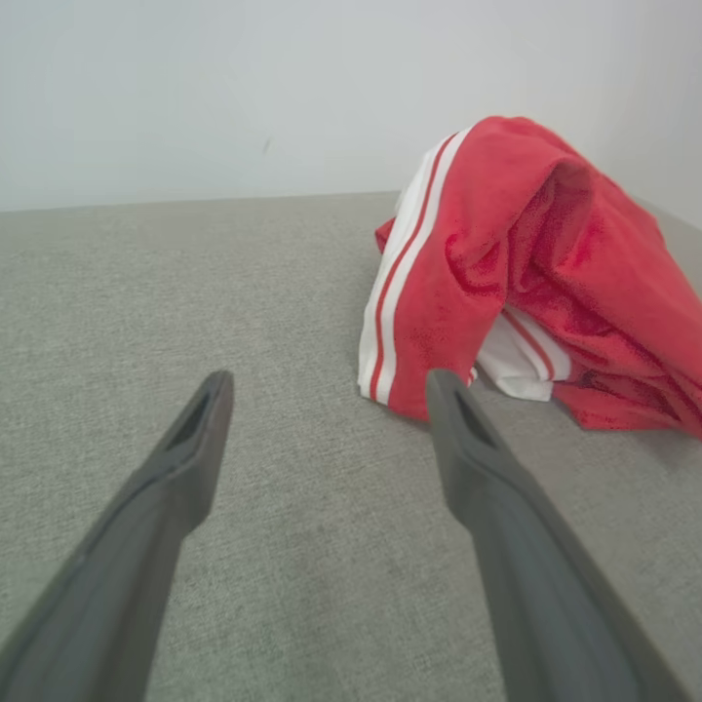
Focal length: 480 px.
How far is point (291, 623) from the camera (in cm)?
15.9
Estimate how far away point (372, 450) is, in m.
0.211
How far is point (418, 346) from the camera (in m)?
0.206
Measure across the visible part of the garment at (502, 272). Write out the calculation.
Physical span ≈ 15.5 cm
Opposite edges: (382, 259), (695, 293)
Span in pixels = √((695 − 382)² + (293 − 259)²) = 315 px
